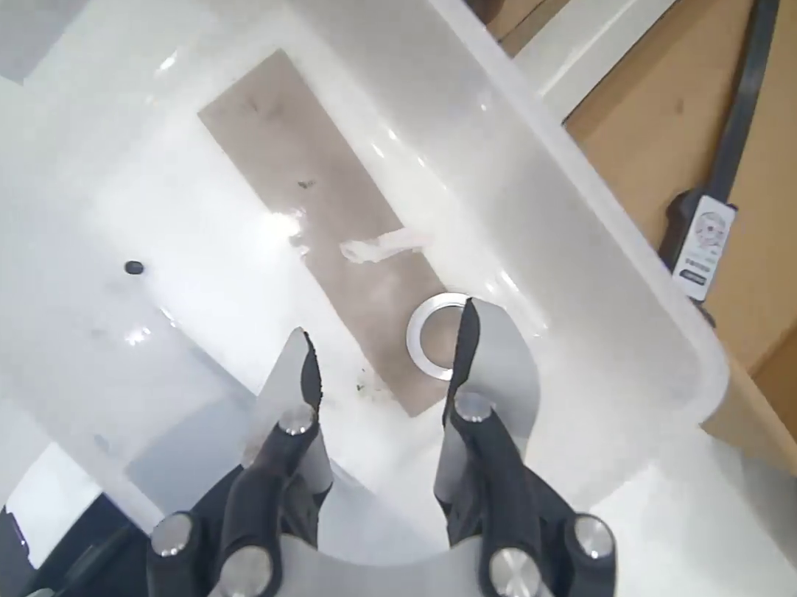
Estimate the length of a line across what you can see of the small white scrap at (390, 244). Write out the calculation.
Physical size ≈ 4.9 cm
Edges: (344, 256), (428, 236)
Size in pixels = √((428 - 344)² + (256 - 236)²) = 86 px
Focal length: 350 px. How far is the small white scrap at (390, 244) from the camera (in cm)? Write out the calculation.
Depth = focal length × physical size / size in pixels = 350 × 4.9 / 86 = 19.9 cm
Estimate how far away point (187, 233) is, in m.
0.198
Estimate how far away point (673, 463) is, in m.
0.228
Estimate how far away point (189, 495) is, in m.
0.129
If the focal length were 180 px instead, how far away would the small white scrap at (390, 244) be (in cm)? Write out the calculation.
Depth = focal length × physical size / size in pixels = 180 × 4.9 / 86 = 10.3 cm
